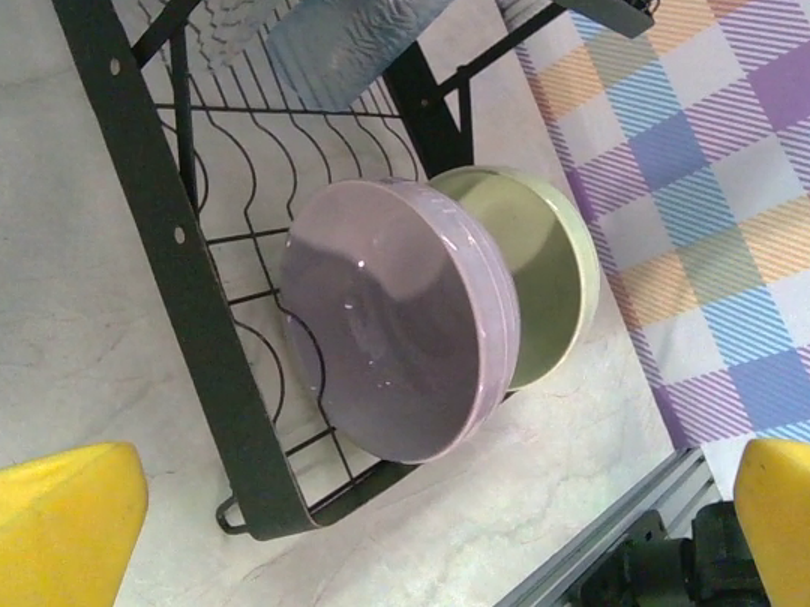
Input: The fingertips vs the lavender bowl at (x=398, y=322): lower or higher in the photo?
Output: lower
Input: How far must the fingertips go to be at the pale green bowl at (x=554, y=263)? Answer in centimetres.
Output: 28.9
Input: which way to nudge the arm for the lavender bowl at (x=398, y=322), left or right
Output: left
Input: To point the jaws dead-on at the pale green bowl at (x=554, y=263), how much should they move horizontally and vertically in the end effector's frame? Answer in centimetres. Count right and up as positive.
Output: 7.5, -9.8
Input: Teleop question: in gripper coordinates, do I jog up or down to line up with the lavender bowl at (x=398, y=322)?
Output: down
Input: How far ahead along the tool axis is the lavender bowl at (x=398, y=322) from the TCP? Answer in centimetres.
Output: 25.1
